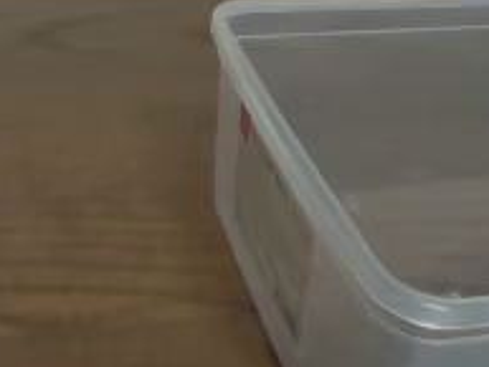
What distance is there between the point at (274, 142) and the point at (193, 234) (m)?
0.122
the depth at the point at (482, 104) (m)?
0.411
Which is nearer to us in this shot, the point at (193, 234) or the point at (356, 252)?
point at (356, 252)
